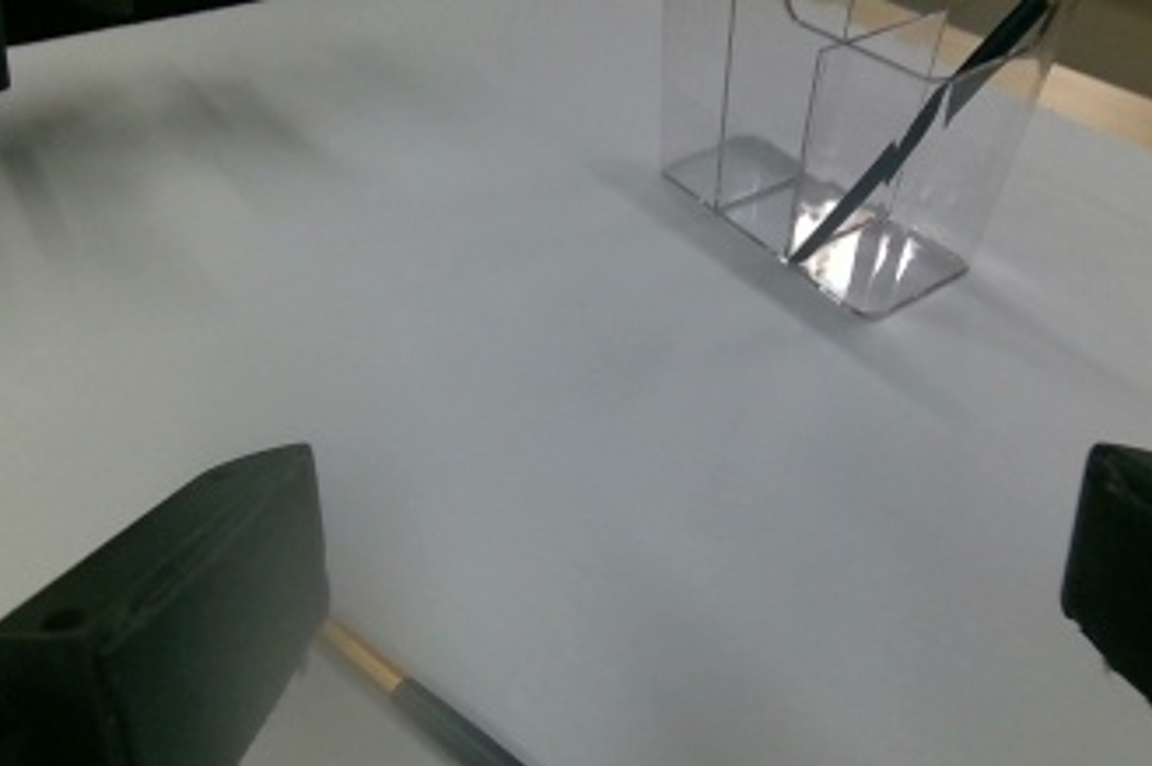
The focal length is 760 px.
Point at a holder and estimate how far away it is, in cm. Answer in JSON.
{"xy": [817, 89], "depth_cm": 23.7}
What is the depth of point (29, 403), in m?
0.247
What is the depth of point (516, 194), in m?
0.327
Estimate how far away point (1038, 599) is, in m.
0.193
